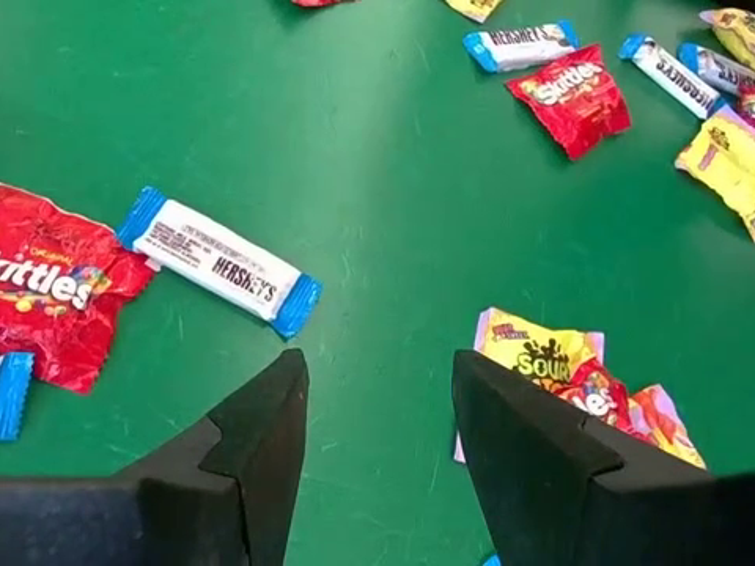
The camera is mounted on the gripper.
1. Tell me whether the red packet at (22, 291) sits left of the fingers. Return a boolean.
True
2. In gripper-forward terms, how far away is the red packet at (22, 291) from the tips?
0.097 meters.
